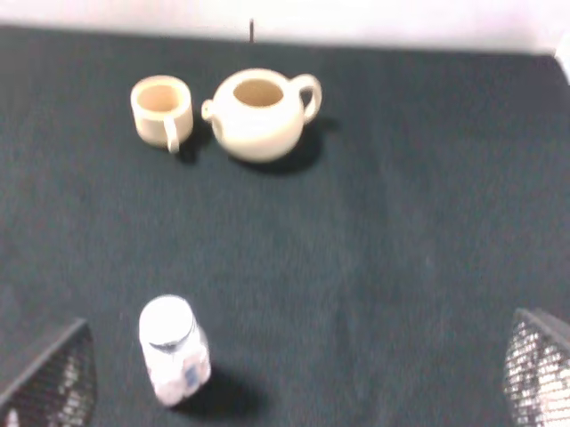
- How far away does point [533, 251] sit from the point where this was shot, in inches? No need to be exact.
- Its depth is about 19 in.
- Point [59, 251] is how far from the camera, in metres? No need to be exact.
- I'd say 0.44 m.
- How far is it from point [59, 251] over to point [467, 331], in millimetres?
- Close to 332 mm.
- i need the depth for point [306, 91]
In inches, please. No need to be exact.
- Roughly 23 in.
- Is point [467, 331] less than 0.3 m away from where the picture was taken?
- No
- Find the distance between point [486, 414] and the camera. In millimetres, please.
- Approximately 388 mm.
